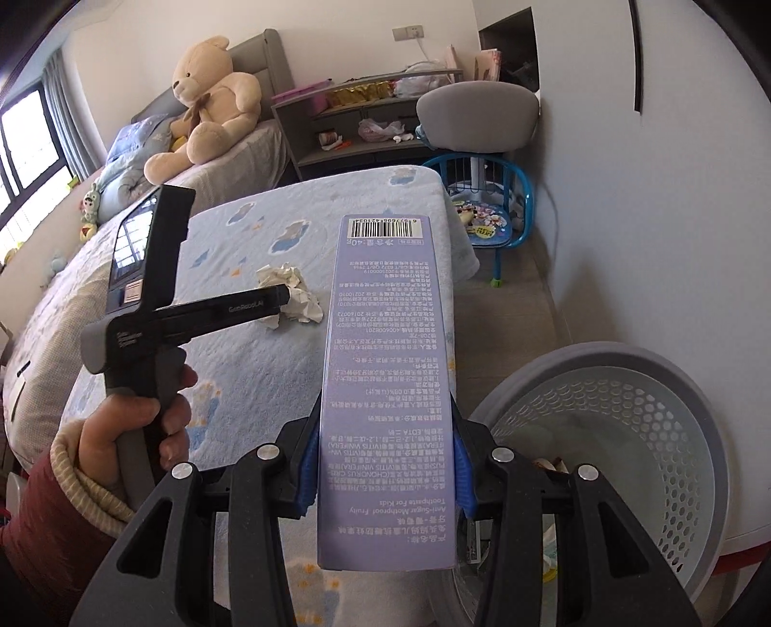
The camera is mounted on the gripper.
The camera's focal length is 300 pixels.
Before I pick it up, is the long purple toothpaste box at (386, 477) wider than 2 cm? (yes/no)
yes

I'd like the distance from the camera to the long purple toothpaste box at (386, 477). (in cm)
8.2 cm

